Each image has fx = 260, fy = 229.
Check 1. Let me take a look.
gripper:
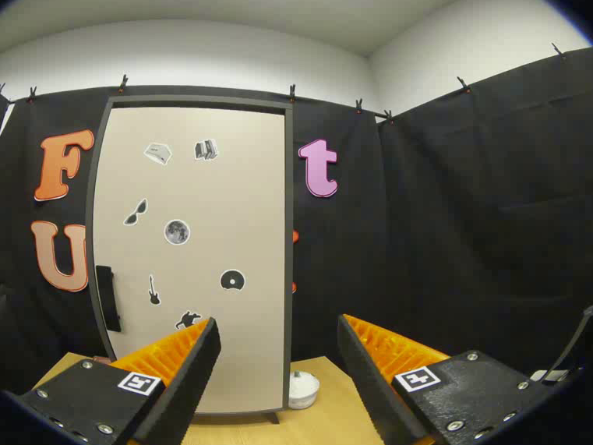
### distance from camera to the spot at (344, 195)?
1127 mm.

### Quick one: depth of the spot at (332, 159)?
1106 mm.

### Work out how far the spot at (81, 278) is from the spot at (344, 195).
1237 mm.

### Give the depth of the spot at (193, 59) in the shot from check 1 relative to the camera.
956 mm.

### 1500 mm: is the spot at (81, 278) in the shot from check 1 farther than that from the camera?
No.

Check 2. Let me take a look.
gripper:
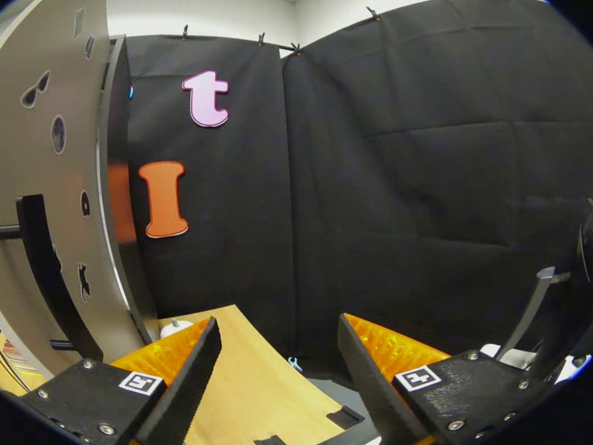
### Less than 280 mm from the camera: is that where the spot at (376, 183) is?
Yes.

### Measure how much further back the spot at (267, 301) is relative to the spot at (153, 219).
88 mm.

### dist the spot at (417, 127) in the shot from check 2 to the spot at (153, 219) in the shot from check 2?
263 mm.

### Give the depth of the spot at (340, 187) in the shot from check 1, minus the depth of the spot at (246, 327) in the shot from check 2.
903 mm.

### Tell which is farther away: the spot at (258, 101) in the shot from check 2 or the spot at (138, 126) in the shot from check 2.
The spot at (258, 101) in the shot from check 2.

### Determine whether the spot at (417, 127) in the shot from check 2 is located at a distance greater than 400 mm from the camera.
No.

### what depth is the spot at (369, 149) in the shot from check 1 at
1219 mm.

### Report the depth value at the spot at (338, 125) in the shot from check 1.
1145 mm.

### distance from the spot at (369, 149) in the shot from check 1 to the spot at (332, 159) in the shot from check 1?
265 mm.

